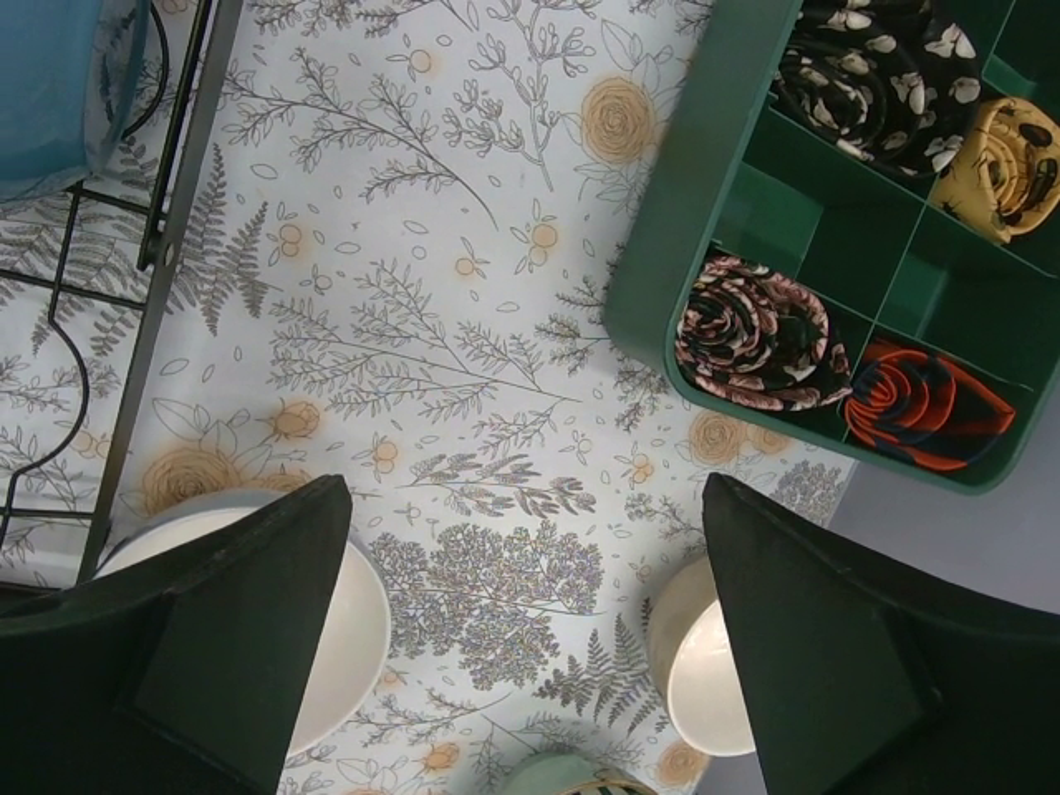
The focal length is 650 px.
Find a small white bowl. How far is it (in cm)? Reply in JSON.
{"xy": [713, 679], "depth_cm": 39.8}
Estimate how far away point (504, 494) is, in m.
0.347
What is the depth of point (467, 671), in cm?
36.9
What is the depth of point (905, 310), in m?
0.400
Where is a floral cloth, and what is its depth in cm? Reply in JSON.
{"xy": [878, 75], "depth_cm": 30.0}
